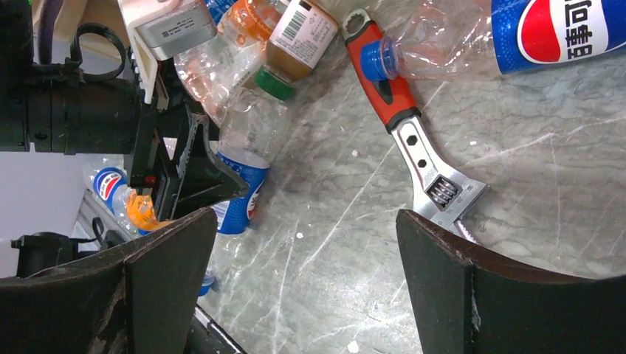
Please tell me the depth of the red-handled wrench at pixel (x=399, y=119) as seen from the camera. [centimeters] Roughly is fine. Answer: 25 cm
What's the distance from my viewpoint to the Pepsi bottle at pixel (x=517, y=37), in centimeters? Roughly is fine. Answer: 17 cm
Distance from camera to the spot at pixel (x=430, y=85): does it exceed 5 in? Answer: yes
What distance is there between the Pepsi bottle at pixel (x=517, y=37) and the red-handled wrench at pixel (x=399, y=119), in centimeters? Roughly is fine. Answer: 9 cm
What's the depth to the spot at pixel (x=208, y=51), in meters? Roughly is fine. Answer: 0.38 m
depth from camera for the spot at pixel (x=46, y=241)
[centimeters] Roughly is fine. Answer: 42 cm
